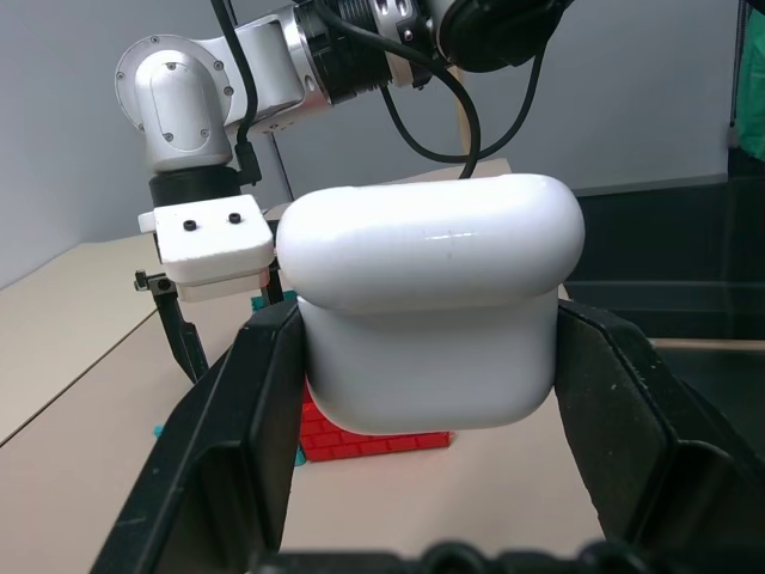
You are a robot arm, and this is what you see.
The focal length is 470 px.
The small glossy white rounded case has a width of 4.7 cm.
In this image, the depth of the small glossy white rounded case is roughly 7.6 cm.
